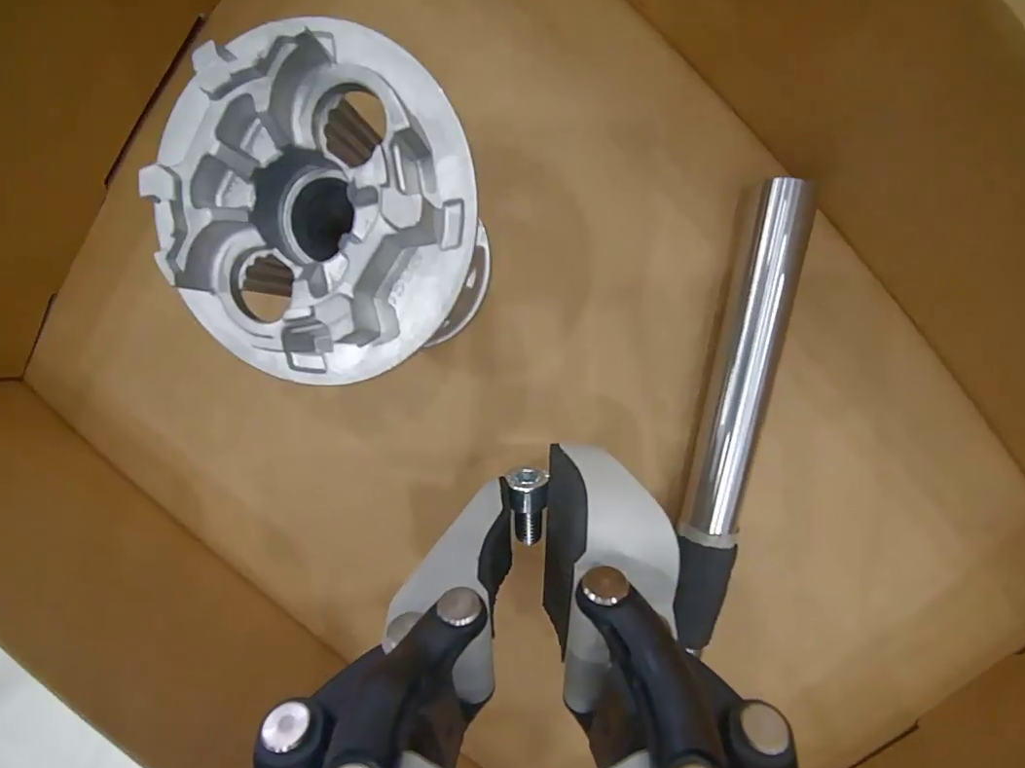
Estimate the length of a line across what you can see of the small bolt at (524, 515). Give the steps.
Real size: about 1.9 cm
Opposite edges: (524, 467), (524, 544)
Apparent size = 544 - 467 = 77 px
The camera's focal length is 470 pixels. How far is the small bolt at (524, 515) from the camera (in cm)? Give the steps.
Depth = focal length * real size / apparent size = 470 * 1.9 / 77 = 11.6 cm
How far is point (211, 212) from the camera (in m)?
0.076
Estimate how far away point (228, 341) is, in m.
0.082
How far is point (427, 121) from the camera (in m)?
0.070
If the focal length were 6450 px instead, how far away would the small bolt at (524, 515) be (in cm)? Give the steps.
Depth = focal length * real size / apparent size = 6450 * 1.9 / 77 = 159.2 cm
